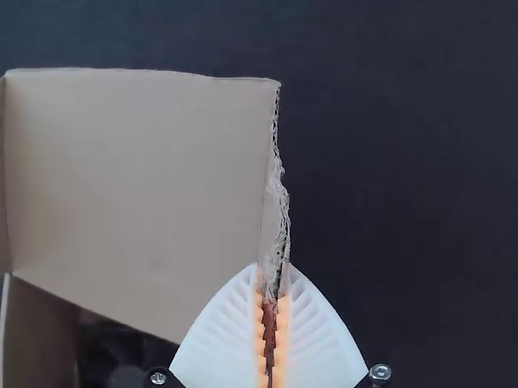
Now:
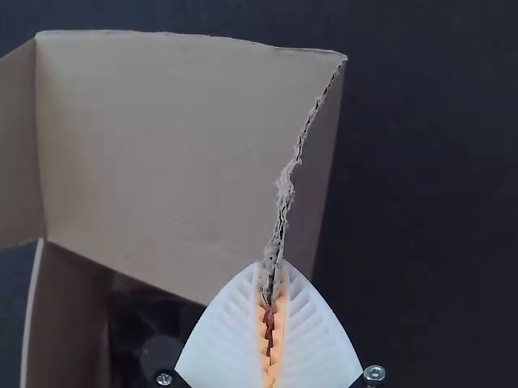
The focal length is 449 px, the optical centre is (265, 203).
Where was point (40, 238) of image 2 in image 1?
[6, 273]
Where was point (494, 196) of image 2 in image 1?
[454, 211]
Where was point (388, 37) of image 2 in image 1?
[338, 58]
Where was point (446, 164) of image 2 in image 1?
[401, 183]
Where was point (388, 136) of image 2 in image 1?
[339, 159]
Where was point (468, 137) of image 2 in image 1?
[423, 153]
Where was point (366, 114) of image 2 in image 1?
[316, 138]
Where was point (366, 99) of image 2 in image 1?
[316, 123]
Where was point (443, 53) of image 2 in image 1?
[396, 69]
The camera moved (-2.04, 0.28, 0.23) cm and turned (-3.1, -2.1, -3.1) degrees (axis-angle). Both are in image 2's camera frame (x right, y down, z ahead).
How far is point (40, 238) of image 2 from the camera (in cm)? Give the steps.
In image 1: (6, 273)
Lens distortion: too large to triangulate
Estimated depth ≈ 23.6 cm
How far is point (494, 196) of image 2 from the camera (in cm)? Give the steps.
In image 1: (454, 211)
Lens distortion: too large to triangulate
Estimated depth ≈ 26.5 cm
